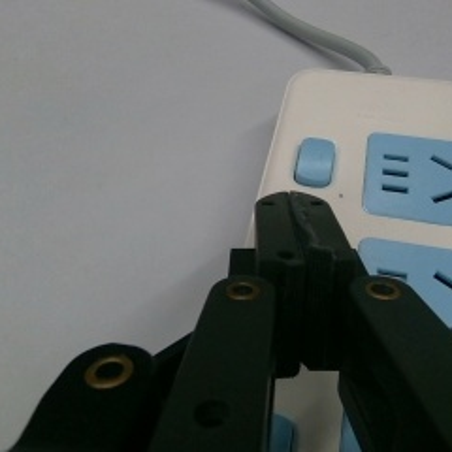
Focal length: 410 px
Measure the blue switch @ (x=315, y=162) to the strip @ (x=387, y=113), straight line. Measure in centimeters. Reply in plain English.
Roughly 3.6 centimetres in a straight line.
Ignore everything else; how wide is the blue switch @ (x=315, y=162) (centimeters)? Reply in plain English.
I'd say 1.1 centimetres.
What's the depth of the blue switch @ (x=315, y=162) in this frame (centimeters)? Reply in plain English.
12.9 centimetres from the camera.
